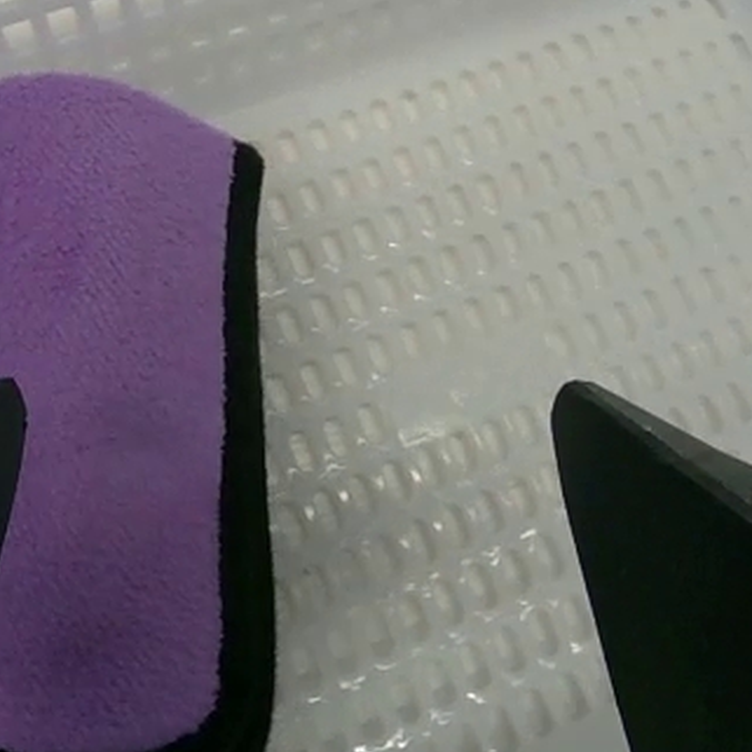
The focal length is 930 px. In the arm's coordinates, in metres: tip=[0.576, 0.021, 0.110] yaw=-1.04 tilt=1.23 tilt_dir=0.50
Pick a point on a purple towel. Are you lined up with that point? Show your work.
Purple towel: at (85, 188)
Going straight down, the gripper lands at: (272, 466)
Offset right in the picture ≈ -0.039 m
Offset up in the picture ≈ 0.050 m
Picture right, in the arm's axes = (cos(yaw), sin(yaw)) = (cos(-1.04), sin(-1.04)) = (0.506, -0.862)
Picture up, in the arm's axes = (-sin(yaw), cos(yaw)) = (0.862, 0.506)
Move = offset right · picture right + offset up · picture up = -0.039 · (0.506, -0.862) + 0.050 · (0.862, 0.506) = (0.023, 0.059) m
Goal = tip + move = (0.576, 0.021) + (0.023, 0.059) = (0.599, 0.080) m
Length of the move = √(0.023² + 0.059²) = 0.063 m
Lined up (within 0.02 m)? 0.063 ≥ 0.02, so no
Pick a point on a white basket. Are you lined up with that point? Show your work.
White basket: at (612, 33)
Going straight down, the gripper lands at: (272, 466)
Offset right in the picture ≈ 0.103 m
Offset up in the picture ≈ 0.136 m
Picture right, in the arm's axes = (cos(yaw), sin(yaw)) = (cos(-1.04), sin(-1.04)) = (0.506, -0.862)
Picture up, in the arm's axes = (-sin(yaw), cos(yaw)) = (0.862, 0.506)
Move = offset right · picture right + offset up · picture up = 0.103 · (0.506, -0.862) + 0.136 · (0.862, 0.506) = (0.169, -0.020) m
Goal = tip + move = (0.576, 0.021) + (0.169, -0.020) = (0.745, 0.001) m
Length of the move = √(0.169² + (-0.020)²) = 0.170 m
Lined up (within 0.02 m)? 0.170 ≥ 0.02, so no
